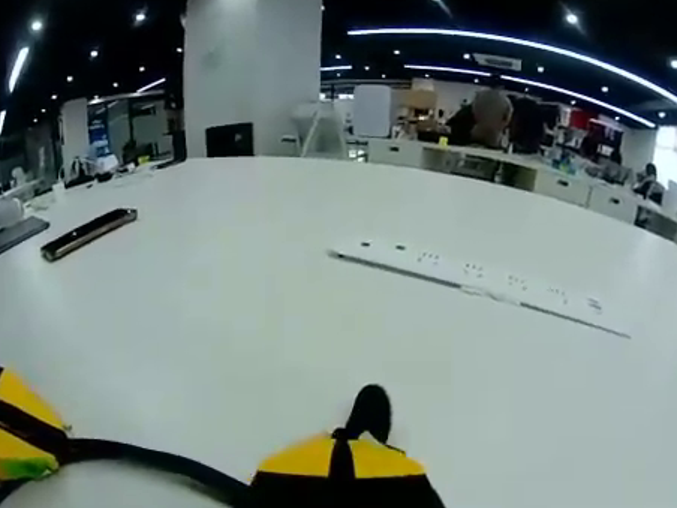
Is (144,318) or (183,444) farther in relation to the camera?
(144,318)

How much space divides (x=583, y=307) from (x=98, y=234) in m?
0.603

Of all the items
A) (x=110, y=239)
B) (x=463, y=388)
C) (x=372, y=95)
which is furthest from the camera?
(x=372, y=95)

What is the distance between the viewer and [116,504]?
7.7cm

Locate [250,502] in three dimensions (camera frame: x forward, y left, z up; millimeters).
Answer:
(57, 22, -60)

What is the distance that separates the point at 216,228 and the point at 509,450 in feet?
1.223

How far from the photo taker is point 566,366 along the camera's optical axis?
0.520ft

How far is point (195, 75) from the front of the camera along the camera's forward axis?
2473mm

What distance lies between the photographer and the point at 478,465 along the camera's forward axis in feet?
0.351

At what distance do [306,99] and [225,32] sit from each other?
109.9 cm

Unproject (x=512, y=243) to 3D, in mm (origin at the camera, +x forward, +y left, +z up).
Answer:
(347, -215, 17)

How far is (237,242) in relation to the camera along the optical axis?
1.095ft

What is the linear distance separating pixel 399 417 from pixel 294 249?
21.0 centimetres

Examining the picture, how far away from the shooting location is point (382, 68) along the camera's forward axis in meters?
4.972

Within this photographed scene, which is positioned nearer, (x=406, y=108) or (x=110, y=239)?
(x=110, y=239)

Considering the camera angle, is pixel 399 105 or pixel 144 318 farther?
pixel 399 105

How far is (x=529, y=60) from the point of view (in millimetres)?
4046

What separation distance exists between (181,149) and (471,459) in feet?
12.023

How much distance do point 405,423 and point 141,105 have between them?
628.1cm

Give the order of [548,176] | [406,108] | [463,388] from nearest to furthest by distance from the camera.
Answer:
[463,388]
[548,176]
[406,108]

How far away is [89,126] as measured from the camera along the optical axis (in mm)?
3998

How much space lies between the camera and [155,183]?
71.6 cm

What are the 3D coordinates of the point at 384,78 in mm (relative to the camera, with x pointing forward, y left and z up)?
(4829, -779, 3065)
